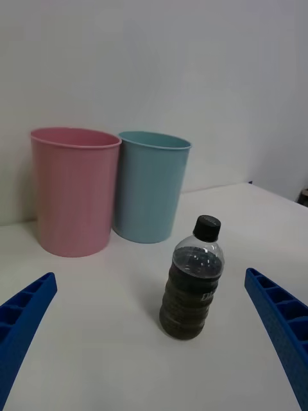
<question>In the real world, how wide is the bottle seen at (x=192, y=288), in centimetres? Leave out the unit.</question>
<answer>6.5</answer>
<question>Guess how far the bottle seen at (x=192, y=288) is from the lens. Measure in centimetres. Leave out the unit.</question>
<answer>31.9</answer>
